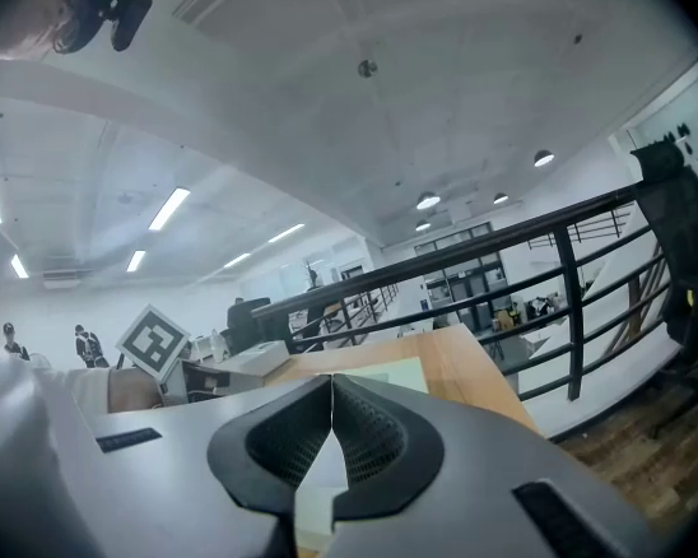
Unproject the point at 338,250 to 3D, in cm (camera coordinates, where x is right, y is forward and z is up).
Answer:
(-30.5, 542.1, 81.4)

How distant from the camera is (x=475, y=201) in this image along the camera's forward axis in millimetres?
5234

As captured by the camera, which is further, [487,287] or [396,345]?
[487,287]

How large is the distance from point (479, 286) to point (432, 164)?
14.317 ft

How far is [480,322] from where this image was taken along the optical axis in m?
6.079

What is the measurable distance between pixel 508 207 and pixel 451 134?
3995mm

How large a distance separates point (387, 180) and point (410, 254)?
115.74 inches

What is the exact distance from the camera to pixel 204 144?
962mm

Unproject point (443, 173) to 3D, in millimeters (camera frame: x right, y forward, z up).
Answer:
(2393, 4251, 2614)

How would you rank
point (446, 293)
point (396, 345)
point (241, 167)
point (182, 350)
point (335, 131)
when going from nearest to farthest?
point (182, 350) → point (396, 345) → point (241, 167) → point (335, 131) → point (446, 293)

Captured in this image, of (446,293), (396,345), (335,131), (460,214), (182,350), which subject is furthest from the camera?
(446,293)

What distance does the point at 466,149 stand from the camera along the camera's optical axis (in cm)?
351.6

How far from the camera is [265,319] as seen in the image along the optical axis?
1.034 metres

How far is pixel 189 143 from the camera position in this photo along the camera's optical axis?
2.916ft

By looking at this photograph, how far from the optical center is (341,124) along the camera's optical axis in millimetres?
2362

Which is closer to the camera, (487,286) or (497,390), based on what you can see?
(497,390)

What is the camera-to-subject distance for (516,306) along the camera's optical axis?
5.368 metres

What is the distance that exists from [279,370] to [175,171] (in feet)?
11.383

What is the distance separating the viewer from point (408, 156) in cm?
343.3

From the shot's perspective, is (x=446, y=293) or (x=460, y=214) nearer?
(x=460, y=214)

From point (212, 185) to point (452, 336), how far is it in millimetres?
3881

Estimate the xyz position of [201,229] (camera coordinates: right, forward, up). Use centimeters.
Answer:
(-326.6, 357.1, 110.8)

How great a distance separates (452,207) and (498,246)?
5658 mm
